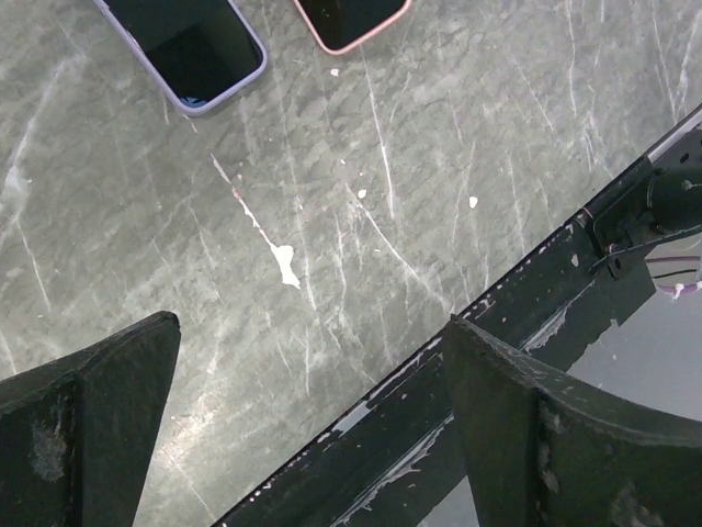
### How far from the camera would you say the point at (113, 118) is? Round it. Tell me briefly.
About 30 cm.

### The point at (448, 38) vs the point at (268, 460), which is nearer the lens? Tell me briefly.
I'd say the point at (268, 460).

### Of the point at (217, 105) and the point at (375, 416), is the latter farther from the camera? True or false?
True

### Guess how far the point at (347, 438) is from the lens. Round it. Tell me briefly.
Depth: 37 cm.

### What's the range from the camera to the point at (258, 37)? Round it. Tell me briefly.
About 34 cm from the camera.

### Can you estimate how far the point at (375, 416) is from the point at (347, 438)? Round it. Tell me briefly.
3 cm

